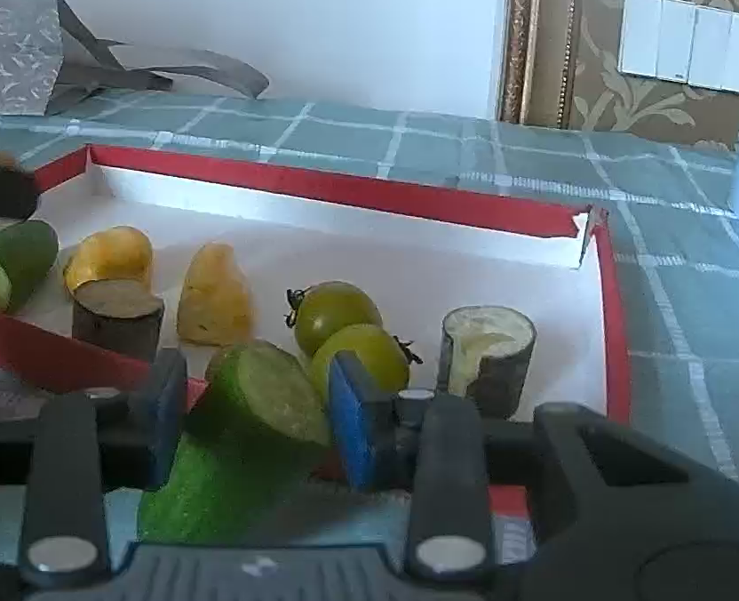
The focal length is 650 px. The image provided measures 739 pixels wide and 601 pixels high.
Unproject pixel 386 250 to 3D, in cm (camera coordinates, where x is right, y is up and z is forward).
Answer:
(1.0, 2.8, 36.6)

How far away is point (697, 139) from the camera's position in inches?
27.35

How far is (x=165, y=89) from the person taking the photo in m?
0.65

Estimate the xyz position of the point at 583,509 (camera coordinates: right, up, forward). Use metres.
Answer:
(0.024, -0.023, 0.068)

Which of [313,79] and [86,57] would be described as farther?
[313,79]

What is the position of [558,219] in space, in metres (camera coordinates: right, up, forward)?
(0.105, 0.042, 0.355)

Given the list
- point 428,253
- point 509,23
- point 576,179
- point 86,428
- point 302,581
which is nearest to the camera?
point 302,581

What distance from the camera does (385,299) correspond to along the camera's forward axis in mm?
323

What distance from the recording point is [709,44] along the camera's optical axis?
64.0cm

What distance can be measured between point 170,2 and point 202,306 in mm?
662

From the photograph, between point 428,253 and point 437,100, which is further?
point 437,100

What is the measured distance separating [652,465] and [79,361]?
19.8cm

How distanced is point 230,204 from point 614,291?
0.746 ft

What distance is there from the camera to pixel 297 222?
0.38 metres

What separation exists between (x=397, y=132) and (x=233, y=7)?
13.59 inches

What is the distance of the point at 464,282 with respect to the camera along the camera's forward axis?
1.123 feet

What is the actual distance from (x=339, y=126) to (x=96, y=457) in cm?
53.4

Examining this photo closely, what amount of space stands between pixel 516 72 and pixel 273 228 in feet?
1.37

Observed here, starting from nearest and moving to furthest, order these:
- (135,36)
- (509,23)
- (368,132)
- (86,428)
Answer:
(86,428) → (368,132) → (509,23) → (135,36)

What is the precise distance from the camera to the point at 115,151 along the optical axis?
0.40m

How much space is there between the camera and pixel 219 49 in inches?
31.39

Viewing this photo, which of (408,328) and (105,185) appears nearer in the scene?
(408,328)

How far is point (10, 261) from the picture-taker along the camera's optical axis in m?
0.27
